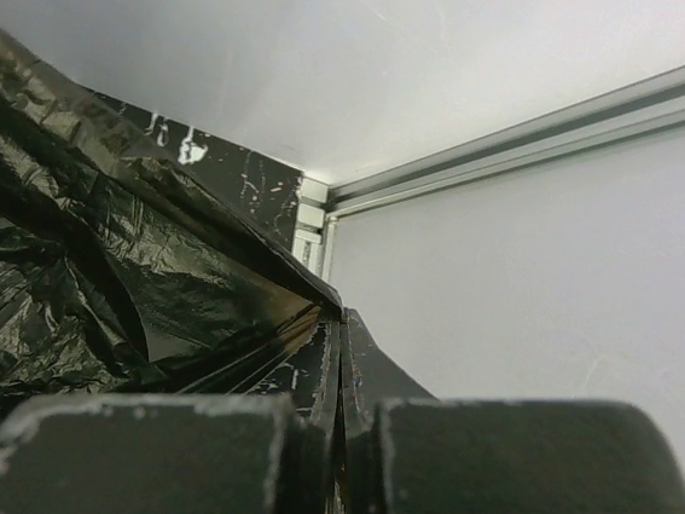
<question>Find the distance between the spot at [471, 30] and the camera. Use centimeters.</question>
<answer>27.3cm</answer>
<question>Now determine: the spot at [495, 157] or the spot at [213, 173], which is farther from the camera?</question>
<answer>the spot at [213, 173]</answer>
<question>How far from the camera would you say the spot at [537, 189] is? Use centimeters.</question>
<answer>36.7cm</answer>
<question>What's the camera depth reading for the spot at [476, 491]? Use centimeters.</question>
<answer>3.0cm</answer>
<question>At what distance from the camera does the spot at [416, 78] appear? Use centimeters.</question>
<answer>32.4cm</answer>
<question>Depth to the spot at [274, 90], please. Use centimeters.</question>
<answer>36.3cm</answer>
<question>Could you tell me how far apart the spot at [274, 90] and the spot at [495, 157] really are? Use centimeters.</question>
<answer>18.3cm</answer>
<question>I'd like to know the distance between the spot at [213, 173] and the spot at [476, 491]. Use centimeters.</question>
<answer>45.0cm</answer>
